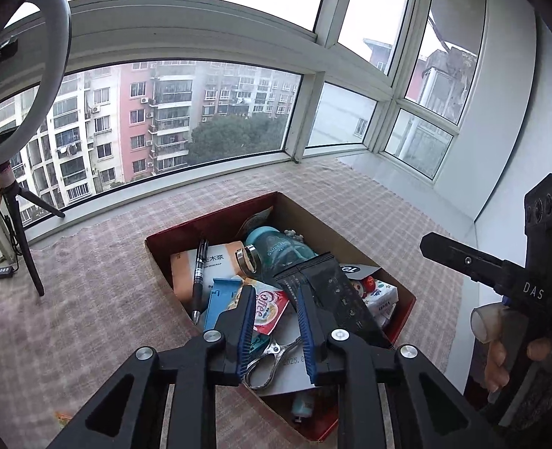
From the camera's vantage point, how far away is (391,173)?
1016 millimetres

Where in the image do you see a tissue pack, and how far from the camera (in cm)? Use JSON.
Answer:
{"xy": [382, 302], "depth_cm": 25.6}

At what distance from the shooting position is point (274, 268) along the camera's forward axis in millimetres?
272

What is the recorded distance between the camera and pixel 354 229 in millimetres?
537

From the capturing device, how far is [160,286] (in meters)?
0.306

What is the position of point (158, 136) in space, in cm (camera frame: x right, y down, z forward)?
(-27.2, -20.5, 44.8)

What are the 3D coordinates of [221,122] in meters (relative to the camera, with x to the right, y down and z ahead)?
(-0.145, -0.272, 0.552)

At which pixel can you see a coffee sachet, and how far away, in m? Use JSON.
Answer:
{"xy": [267, 309], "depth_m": 0.224}

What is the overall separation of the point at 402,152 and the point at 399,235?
2.858 ft

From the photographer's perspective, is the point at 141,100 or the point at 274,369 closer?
the point at 274,369

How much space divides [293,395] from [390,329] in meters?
0.159

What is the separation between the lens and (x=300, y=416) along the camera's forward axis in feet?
0.602

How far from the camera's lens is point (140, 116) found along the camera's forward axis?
1.264 feet

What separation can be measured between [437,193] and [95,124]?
1.465 meters

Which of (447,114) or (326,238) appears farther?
(447,114)

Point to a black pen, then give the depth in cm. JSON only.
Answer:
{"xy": [199, 274], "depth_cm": 25.8}

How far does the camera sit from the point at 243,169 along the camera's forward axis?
648mm

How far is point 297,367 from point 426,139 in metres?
1.346

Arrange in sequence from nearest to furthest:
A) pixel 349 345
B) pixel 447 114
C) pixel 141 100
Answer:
pixel 349 345 < pixel 141 100 < pixel 447 114

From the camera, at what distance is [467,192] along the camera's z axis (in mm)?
906
